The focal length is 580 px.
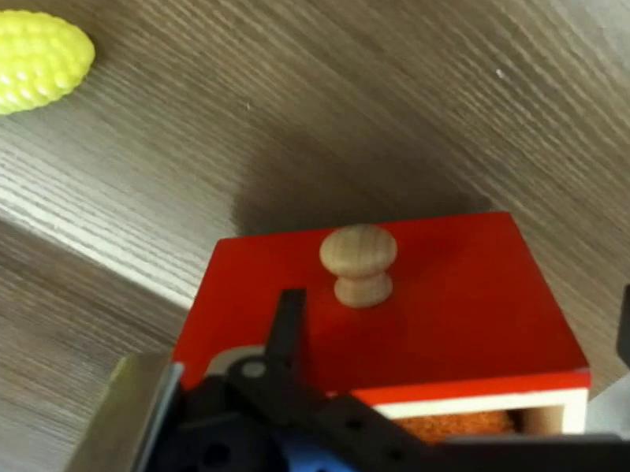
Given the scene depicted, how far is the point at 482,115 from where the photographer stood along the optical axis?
0.212m

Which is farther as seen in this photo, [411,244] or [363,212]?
[363,212]

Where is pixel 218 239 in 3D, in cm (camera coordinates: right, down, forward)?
(-4.1, 0.2, 25.2)

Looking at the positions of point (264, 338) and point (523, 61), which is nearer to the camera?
point (264, 338)

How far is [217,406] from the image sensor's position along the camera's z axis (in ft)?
0.371

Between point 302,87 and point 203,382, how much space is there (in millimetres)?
128

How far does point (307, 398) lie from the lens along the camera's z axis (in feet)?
0.328

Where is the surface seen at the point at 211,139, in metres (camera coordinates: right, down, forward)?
(-0.039, -0.037, 0.229)

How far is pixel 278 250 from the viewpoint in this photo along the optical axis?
0.214 m

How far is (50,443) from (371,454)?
0.981 feet

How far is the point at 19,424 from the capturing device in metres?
0.322

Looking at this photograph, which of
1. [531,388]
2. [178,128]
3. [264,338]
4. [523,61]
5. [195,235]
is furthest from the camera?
[195,235]

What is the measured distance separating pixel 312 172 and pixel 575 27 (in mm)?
109

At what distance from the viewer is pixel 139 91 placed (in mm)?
222

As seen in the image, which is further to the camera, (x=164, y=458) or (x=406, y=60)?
(x=406, y=60)

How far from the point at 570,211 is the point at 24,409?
28.8 centimetres

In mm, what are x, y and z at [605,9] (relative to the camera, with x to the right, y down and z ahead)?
(99, -77, 190)

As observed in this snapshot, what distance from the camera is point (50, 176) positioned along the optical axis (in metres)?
0.244

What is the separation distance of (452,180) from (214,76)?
99mm

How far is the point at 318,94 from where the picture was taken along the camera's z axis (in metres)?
0.215

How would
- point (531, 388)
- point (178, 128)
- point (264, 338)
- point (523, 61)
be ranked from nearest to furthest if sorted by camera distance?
point (531, 388) < point (264, 338) < point (523, 61) < point (178, 128)

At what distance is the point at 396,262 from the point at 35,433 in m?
0.241

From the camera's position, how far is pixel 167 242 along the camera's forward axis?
0.255 metres
